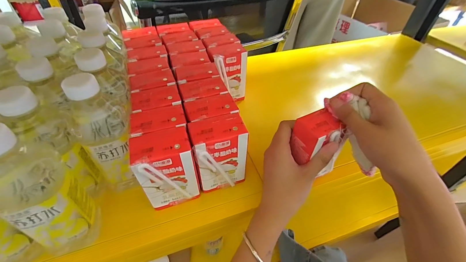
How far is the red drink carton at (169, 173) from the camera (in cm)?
28.3
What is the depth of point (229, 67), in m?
0.411
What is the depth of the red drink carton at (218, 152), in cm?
30.0
